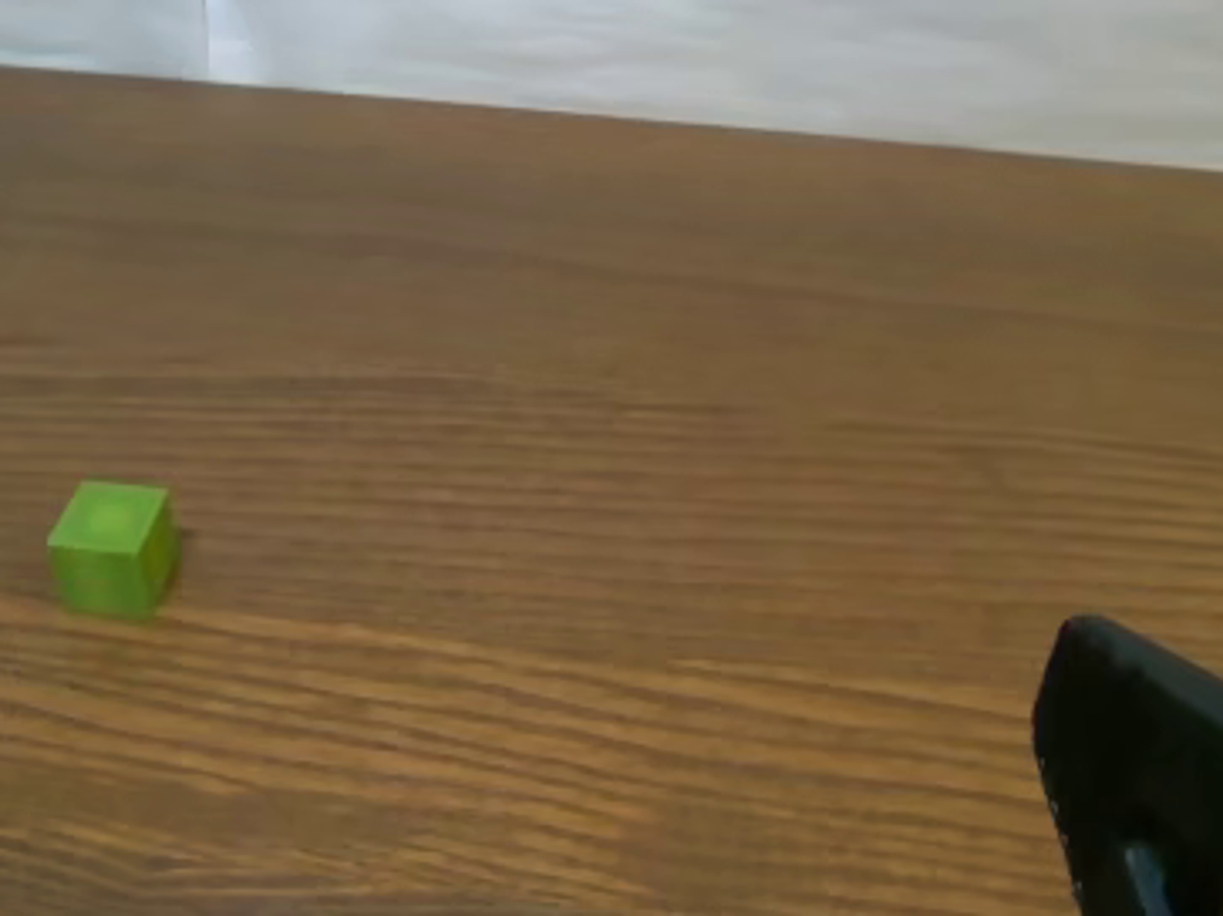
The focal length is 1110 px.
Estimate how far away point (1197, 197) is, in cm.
58.1
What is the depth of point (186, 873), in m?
0.252
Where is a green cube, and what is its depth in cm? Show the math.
Location: (109, 547)
Opposite edges: (108, 614), (121, 483)
Apparent size = sqrt((121 - 108)^2 + (614 - 483)^2) = 132 px
True size: about 3.7 cm
Depth = focal length * true size / apparent size = 1110 * 3.7 / 132 = 31.1 cm
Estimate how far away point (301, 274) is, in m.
0.473
